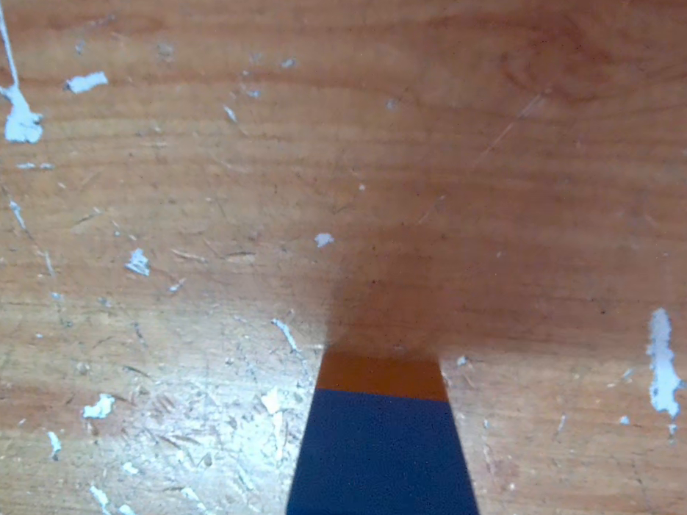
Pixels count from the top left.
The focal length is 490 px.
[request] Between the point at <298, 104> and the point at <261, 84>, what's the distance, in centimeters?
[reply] 1.0 cm
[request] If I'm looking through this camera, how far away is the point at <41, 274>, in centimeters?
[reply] 13.3 cm
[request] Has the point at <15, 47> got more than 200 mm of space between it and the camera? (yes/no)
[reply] no
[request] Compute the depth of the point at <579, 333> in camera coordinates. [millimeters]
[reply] 127 mm
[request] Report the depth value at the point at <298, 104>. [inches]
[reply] 4.7 in
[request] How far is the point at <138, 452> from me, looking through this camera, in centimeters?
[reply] 14.2 cm
